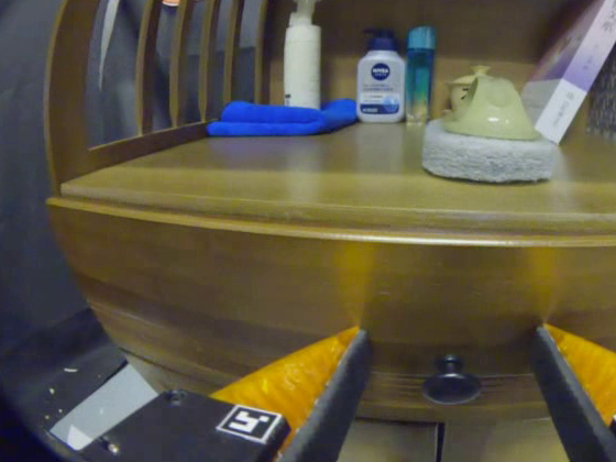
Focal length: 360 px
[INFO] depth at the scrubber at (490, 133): 14.4 cm
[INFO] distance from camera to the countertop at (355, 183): 16.6 cm
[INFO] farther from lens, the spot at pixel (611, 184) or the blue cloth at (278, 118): the blue cloth at (278, 118)
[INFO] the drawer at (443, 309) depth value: 12.9 cm
